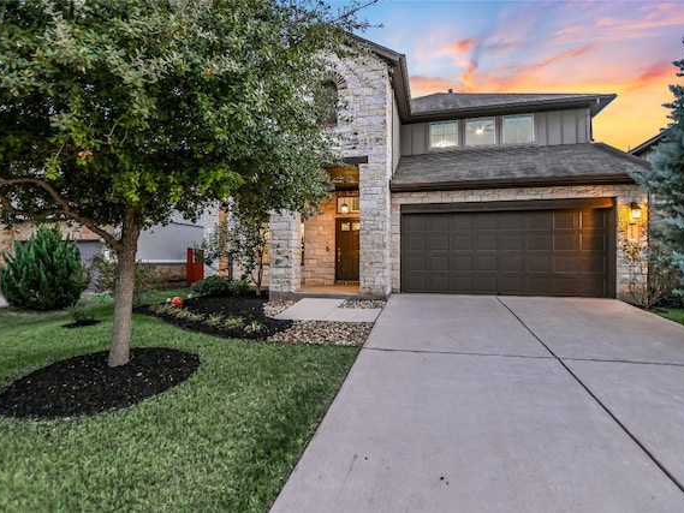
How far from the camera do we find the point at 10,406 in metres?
2.78

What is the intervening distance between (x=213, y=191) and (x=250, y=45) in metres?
1.36

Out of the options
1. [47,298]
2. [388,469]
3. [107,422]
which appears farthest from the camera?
[47,298]

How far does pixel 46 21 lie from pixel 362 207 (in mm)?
6912

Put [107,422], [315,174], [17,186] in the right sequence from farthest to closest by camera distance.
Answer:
[315,174]
[17,186]
[107,422]

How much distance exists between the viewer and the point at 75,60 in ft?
6.23

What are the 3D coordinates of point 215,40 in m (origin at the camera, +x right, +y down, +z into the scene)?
(-0.93, -1.59, 2.43)

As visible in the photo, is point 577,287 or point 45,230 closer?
point 45,230

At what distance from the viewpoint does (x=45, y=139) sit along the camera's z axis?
2.49m

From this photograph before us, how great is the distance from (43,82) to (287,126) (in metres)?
1.83

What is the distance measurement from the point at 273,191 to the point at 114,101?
1920 millimetres

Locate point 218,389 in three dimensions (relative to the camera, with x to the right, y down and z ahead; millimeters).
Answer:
(-1222, 1308, 3245)

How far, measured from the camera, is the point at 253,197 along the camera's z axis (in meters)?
3.94

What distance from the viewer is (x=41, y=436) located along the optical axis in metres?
2.38

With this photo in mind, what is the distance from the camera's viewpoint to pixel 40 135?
2.48 metres

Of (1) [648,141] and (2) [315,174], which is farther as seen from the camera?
(1) [648,141]

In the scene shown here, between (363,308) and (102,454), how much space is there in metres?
5.79

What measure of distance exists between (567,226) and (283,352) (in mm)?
8152

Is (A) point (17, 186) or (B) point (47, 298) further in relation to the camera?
(B) point (47, 298)

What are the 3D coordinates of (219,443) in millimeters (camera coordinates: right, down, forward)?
(-874, 1328, 2344)

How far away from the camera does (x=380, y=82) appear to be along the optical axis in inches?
333

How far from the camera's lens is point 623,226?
832 centimetres

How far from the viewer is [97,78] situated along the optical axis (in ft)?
7.03
